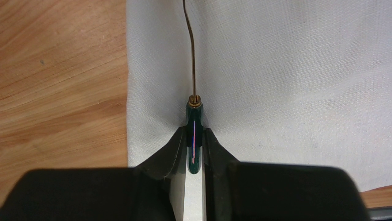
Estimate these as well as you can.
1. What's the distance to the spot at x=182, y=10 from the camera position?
The camera is 94 mm from the spot at x=182, y=10.
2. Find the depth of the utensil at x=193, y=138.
Maybe 140 mm.
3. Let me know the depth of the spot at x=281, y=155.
It's about 176 mm away.
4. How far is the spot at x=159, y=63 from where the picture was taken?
I'd say 114 mm.
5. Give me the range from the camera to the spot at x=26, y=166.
I'd estimate 202 mm.
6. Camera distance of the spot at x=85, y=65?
Depth: 116 mm.
